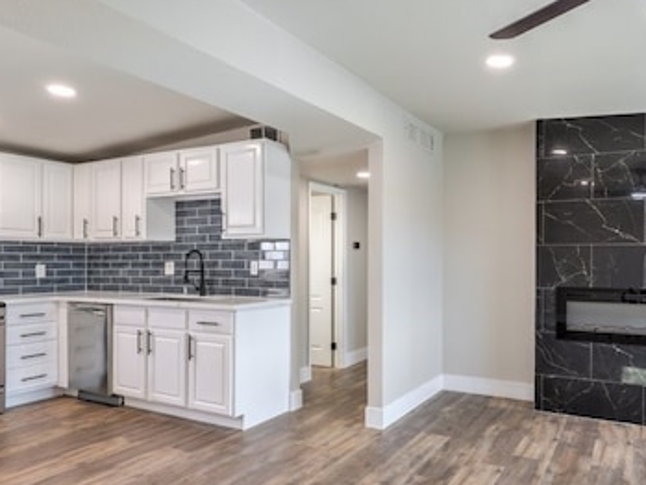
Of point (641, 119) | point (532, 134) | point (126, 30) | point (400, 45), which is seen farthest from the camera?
point (532, 134)

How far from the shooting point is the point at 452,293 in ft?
15.3

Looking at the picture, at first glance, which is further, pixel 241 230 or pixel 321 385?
pixel 321 385

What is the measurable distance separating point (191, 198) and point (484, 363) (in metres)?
3.16

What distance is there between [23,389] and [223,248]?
6.78 feet

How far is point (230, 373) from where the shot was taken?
375cm

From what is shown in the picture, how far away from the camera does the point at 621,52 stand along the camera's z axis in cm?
258

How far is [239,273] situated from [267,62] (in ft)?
7.97

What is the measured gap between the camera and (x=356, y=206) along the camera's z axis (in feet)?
20.4

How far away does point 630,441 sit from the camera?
127 inches

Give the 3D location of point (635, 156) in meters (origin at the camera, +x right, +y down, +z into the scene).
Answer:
(2.47, -0.68, 3.65)

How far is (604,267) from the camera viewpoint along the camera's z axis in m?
3.76

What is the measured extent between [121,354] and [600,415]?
3.97 meters

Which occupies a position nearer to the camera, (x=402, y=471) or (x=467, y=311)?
(x=402, y=471)

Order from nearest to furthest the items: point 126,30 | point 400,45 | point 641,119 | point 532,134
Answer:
point 126,30, point 400,45, point 641,119, point 532,134

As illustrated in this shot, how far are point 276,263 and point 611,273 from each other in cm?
280

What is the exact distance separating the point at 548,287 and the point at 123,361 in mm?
3630

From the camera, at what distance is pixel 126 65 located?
237cm

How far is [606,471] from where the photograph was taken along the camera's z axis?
2775 mm

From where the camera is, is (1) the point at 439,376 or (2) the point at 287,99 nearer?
(2) the point at 287,99

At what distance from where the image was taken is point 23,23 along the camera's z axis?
6.58ft

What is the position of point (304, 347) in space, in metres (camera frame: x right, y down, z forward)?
(-0.15, 1.05, 5.00)

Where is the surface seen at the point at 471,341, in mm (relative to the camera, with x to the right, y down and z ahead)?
(1426, 947, 4554)
